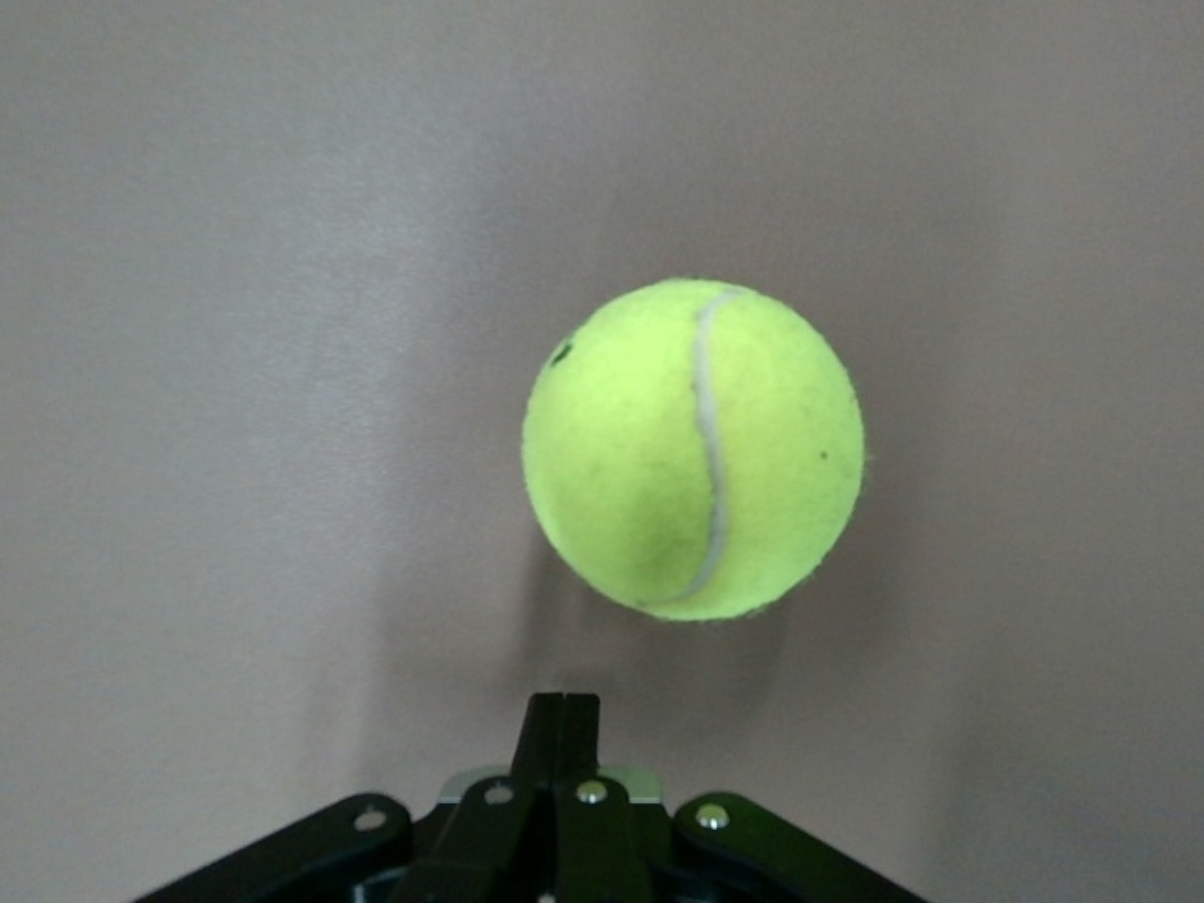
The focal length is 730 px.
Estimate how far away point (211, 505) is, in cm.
16.1
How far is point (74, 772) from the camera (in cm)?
16.3
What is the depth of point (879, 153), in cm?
16.8
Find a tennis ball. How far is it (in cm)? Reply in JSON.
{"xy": [697, 437], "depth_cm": 12.1}
